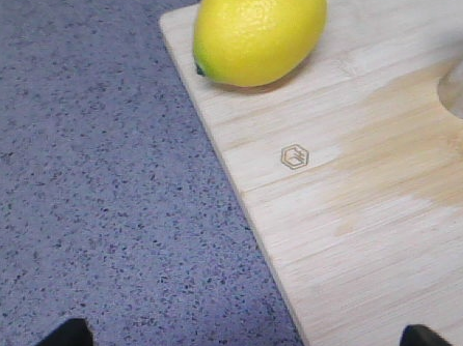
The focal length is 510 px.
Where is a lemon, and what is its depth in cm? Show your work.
Location: (255, 31)
Edge pixels: (194, 35), (320, 35)
Apparent size = 320 - 194 = 126 px
Real size ~ 7.2 cm
Depth = focal length * real size / apparent size = 510 * 7.2 / 126 = 29.1 cm
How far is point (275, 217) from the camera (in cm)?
28.6
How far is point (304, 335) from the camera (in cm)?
26.0
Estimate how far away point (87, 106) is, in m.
0.340
